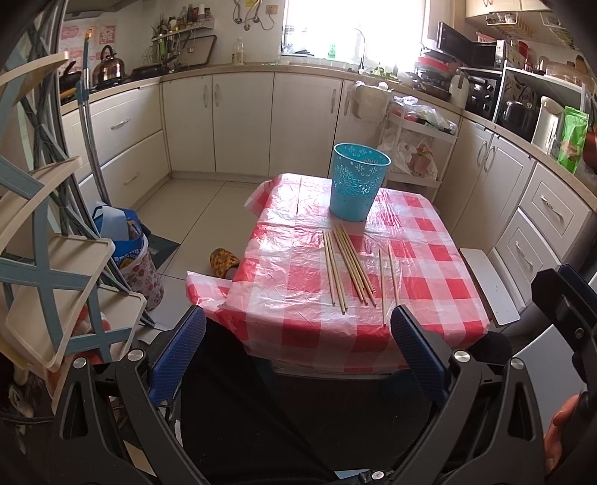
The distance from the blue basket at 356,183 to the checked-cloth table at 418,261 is 8.6 in.
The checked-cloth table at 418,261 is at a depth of 17.8 in.
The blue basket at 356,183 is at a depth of 18.3 in.
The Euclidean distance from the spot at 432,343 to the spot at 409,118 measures 42.9 in.
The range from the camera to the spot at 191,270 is 35.9 in.
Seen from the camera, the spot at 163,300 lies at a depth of 30.8 in.
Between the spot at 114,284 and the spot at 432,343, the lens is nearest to the spot at 432,343.
